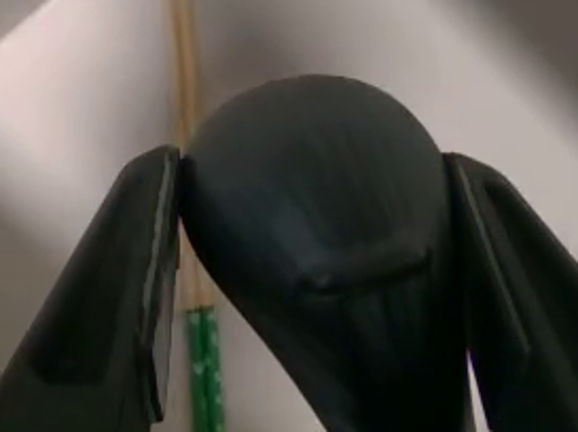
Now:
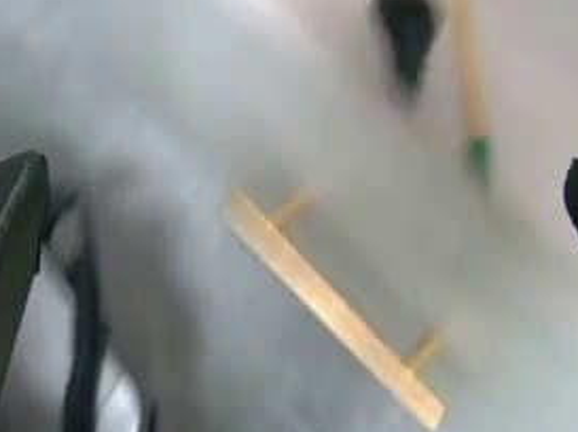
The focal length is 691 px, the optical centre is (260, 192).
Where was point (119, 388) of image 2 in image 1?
out of view
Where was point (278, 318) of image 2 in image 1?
hidden
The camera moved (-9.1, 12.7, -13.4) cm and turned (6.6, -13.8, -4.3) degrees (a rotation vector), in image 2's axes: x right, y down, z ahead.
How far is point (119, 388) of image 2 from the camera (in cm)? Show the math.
Match in image 1: out of view, so can't triangulate
Depth by eye ≈ 53.2 cm
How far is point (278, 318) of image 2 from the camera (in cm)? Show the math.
Match in image 1: hidden, so can't triangulate
Depth by eye ≈ 80.6 cm
